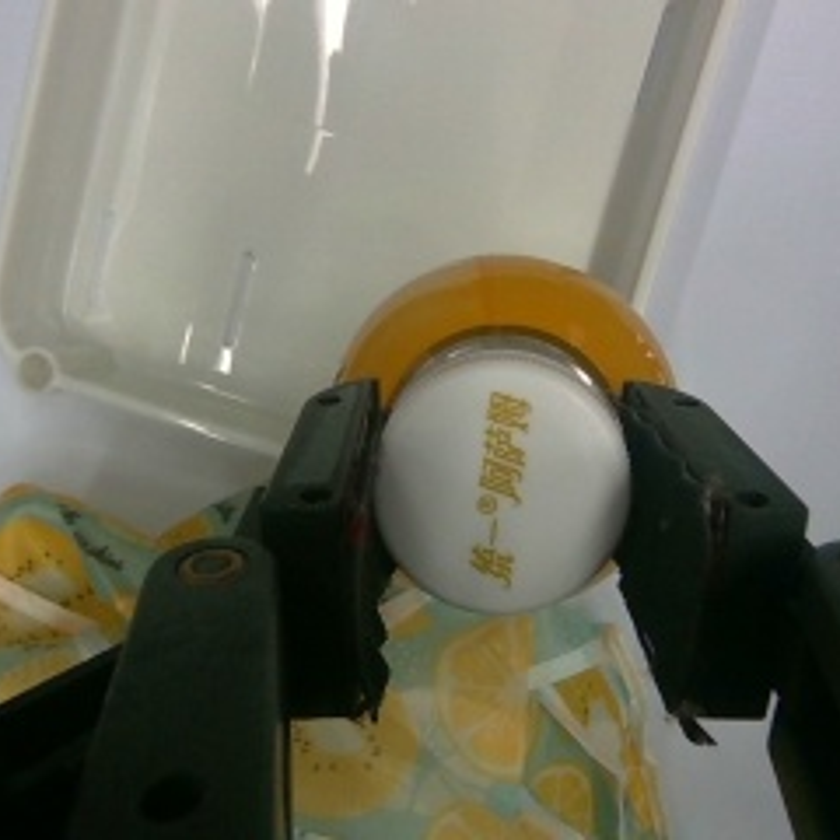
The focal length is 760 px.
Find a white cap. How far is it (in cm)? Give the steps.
Location: (505, 470)
Edge pixels: (502, 348), (502, 610)
Size in the image = 610 − 348 = 262 px
Real size ≈ 3.3 cm
Depth = focal length × real size ÷ size in the image = 760 × 3.3 ÷ 262 = 9.6 cm
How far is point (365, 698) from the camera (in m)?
0.081
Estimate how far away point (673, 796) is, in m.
0.286
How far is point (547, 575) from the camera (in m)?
0.094
